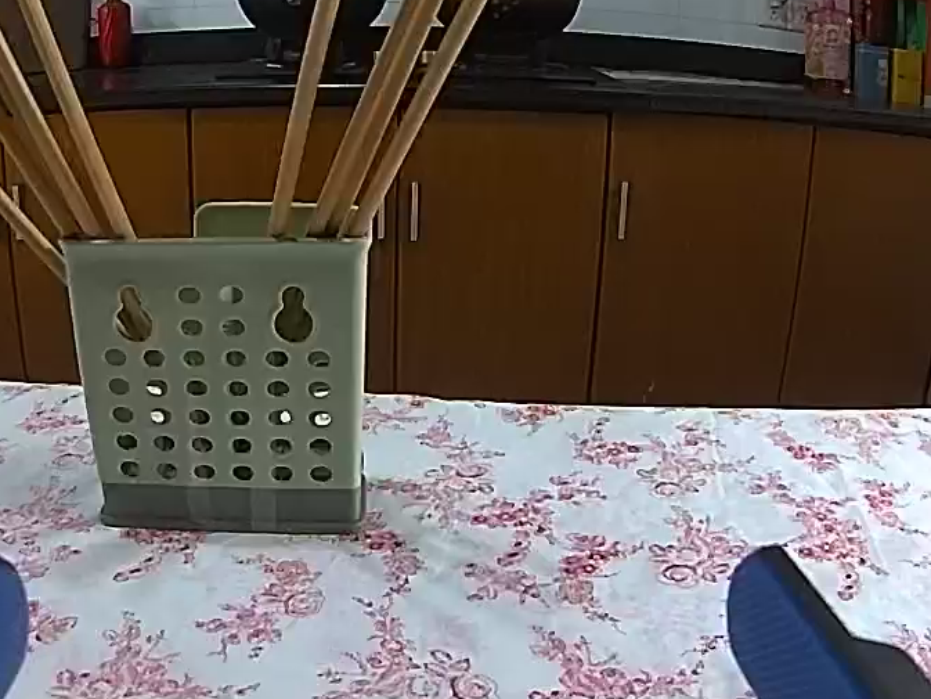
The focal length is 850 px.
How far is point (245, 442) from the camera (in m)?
0.384
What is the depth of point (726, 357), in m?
1.595
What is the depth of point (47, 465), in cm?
43.9
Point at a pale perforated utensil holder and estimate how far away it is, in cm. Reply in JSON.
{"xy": [226, 343], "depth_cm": 36.0}
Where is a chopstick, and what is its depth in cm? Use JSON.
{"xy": [287, 187], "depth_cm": 33.5}
